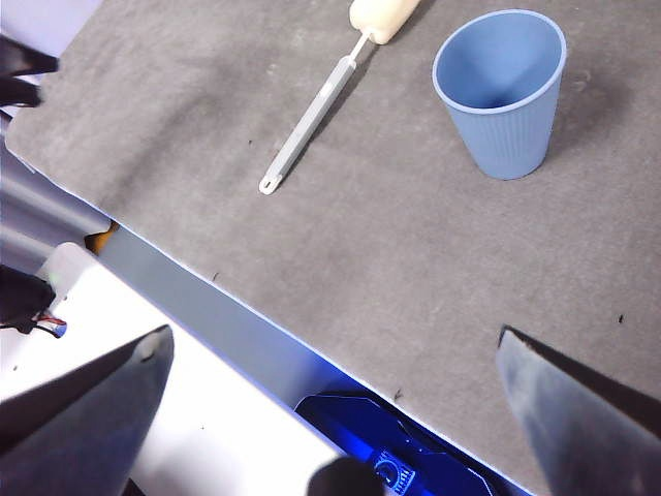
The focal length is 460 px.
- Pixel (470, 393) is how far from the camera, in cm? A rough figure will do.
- roughly 34 cm
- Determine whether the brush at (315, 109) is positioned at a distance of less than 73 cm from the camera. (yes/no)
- yes
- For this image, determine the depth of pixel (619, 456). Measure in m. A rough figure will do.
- roughly 0.09 m
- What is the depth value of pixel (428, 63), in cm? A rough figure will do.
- roughly 47 cm
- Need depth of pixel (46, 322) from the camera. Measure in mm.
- roughly 522 mm
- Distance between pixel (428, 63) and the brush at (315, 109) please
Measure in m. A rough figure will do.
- roughly 0.12 m
